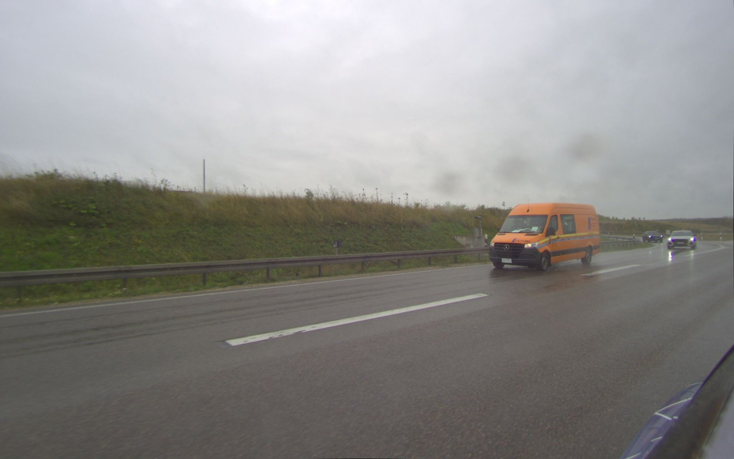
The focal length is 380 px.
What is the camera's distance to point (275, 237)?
1628 cm

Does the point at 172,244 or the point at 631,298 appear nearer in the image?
the point at 631,298

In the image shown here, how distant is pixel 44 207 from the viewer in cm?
1231

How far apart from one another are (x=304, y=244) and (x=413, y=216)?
949 centimetres

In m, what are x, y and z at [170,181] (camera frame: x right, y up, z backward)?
(-9.51, 2.08, -18.87)

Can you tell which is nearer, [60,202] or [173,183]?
[60,202]

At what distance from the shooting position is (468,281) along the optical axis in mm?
10653

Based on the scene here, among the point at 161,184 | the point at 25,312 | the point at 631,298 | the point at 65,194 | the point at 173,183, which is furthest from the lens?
the point at 173,183

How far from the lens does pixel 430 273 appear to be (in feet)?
41.9

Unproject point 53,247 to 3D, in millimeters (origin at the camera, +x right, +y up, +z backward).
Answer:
(-9271, -647, -11395)

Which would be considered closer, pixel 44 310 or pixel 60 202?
pixel 44 310

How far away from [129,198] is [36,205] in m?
2.75

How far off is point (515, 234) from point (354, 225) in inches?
332

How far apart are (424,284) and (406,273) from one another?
8.81ft

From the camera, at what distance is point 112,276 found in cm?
928

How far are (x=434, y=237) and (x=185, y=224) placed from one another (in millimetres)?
13724

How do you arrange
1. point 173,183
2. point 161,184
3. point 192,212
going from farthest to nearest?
1. point 173,183
2. point 161,184
3. point 192,212

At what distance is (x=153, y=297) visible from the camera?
8.24m

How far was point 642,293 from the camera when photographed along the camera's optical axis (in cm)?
853

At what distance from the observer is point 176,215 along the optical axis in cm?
1493

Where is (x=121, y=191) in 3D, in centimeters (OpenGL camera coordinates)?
(-924, 125, -1459)

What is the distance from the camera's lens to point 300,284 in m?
10.2

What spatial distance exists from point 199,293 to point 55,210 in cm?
765
